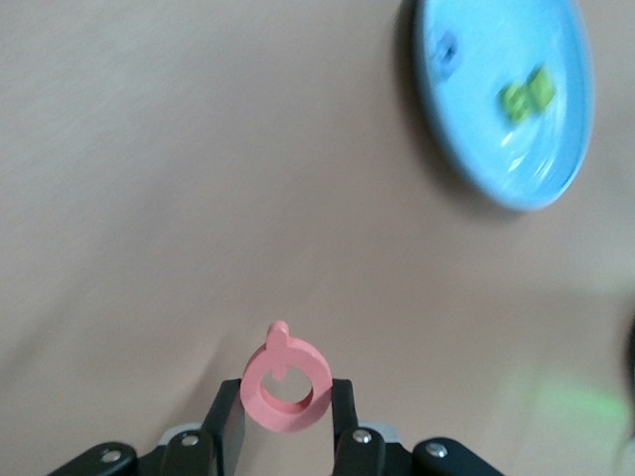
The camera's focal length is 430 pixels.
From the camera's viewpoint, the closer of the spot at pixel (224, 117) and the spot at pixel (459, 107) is the spot at pixel (224, 117).
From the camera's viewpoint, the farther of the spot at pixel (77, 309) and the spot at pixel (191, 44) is the spot at pixel (191, 44).
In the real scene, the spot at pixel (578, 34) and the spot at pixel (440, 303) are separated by 26 cm, point to point.
